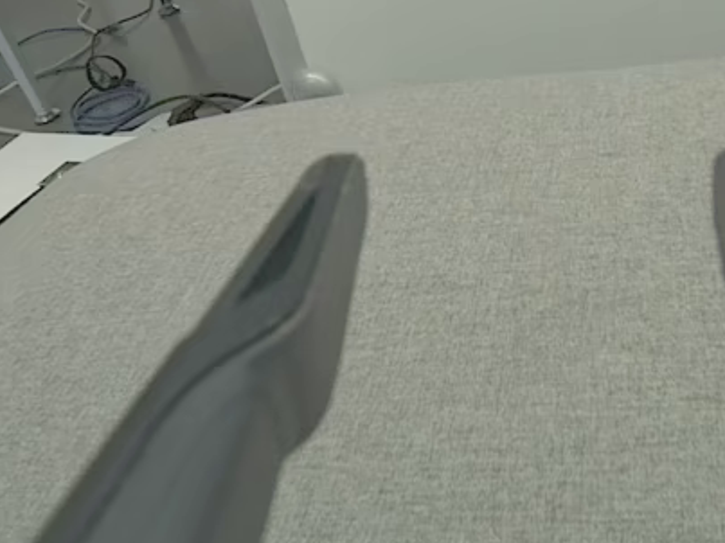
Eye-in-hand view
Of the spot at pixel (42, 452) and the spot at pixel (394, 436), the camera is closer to the spot at pixel (394, 436).
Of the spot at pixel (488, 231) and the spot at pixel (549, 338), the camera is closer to the spot at pixel (549, 338).
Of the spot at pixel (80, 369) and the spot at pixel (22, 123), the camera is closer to the spot at pixel (80, 369).
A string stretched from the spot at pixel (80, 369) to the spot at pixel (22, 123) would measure 47.1 in.
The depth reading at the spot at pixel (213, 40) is 59.5 in.
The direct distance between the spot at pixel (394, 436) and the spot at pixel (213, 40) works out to 53.5 in.
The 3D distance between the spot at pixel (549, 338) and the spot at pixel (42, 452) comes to 6.4 in.
